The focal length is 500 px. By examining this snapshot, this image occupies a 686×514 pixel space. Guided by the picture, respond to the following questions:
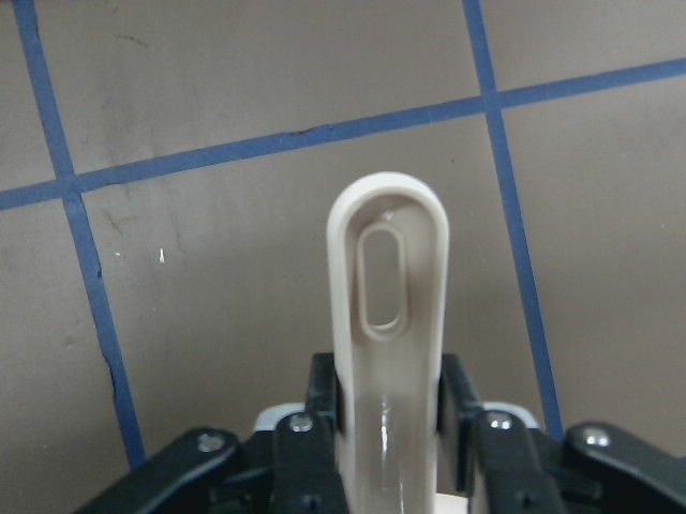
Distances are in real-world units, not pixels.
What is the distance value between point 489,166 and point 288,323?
146mm

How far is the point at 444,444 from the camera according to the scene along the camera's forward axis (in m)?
0.145

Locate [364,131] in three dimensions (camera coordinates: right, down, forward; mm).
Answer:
(8, -70, 282)

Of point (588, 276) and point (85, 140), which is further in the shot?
point (588, 276)

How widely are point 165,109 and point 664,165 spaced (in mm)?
290

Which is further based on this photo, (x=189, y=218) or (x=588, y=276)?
(x=588, y=276)

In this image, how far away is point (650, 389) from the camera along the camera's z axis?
0.990 feet

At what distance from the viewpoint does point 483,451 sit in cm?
10.0

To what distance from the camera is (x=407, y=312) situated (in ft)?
0.466

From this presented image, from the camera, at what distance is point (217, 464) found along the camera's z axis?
98 millimetres

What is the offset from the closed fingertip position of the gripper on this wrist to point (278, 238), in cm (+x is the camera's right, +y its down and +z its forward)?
(-5.2, -4.8, 12.1)

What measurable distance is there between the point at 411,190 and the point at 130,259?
20.3 cm

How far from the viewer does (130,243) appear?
0.273 metres

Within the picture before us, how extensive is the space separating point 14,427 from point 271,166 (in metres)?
0.200

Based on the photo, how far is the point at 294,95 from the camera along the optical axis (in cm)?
27.8

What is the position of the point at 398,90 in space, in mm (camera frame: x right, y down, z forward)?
(26, -93, 282)

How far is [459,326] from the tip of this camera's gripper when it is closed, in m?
0.141

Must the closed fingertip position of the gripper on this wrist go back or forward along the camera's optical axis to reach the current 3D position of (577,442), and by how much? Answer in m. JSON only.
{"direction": "back", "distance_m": 0.056}

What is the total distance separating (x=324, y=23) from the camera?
0.278m

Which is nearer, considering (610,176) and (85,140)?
(85,140)

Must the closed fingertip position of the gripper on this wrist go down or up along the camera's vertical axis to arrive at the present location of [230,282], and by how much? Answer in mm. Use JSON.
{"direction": "up", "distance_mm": 24}

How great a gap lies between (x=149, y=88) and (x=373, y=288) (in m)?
0.164

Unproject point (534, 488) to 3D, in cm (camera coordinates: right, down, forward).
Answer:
(2.9, 3.7, 7.9)

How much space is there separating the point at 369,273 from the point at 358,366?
13.7 centimetres

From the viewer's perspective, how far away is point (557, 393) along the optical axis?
29.7 centimetres
